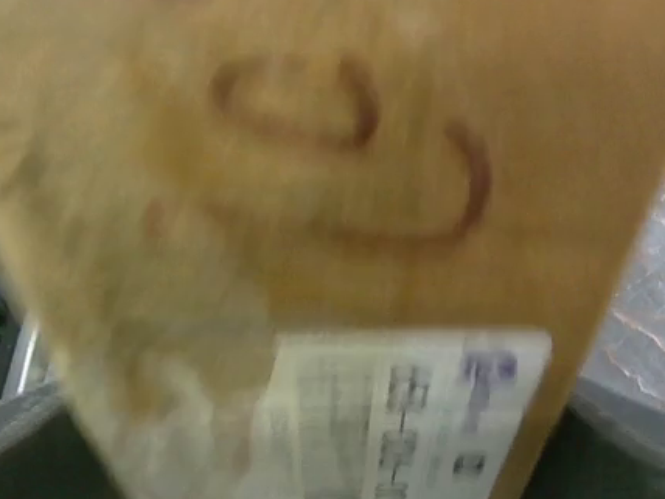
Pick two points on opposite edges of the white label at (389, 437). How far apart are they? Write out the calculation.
True size ≈ 3.7 cm
Edge pixels: (254, 428), (510, 445)
Size in the image = √((510 - 254)² + (445 - 428)²) = 257 px
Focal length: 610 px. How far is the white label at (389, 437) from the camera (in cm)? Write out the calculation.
Depth = focal length × true size / size in the image = 610 × 3.7 / 257 = 8.8 cm
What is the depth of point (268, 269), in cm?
6.5
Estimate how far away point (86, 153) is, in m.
0.057
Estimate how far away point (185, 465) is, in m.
0.091
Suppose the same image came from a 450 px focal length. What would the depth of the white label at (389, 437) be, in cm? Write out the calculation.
Depth = focal length × true size / size in the image = 450 × 3.7 / 257 = 6.5 cm
